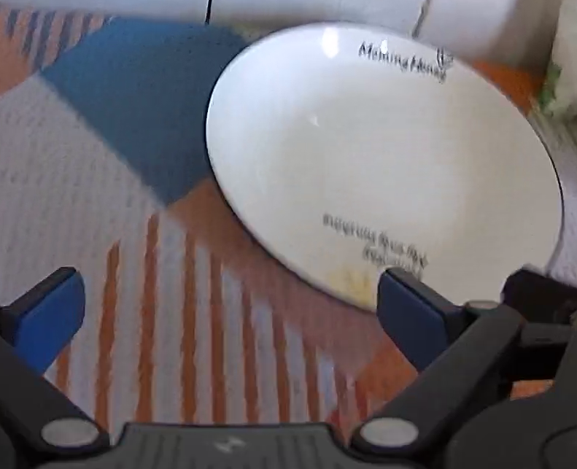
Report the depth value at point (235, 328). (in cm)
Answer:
Depth: 23.8 cm.
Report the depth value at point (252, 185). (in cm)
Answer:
Depth: 25.9 cm.
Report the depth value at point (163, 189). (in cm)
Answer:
Depth: 27.0 cm.
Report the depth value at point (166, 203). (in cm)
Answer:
Depth: 26.6 cm.
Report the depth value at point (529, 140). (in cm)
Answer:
Depth: 31.0 cm.
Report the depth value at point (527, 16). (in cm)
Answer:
Depth: 36.8 cm.
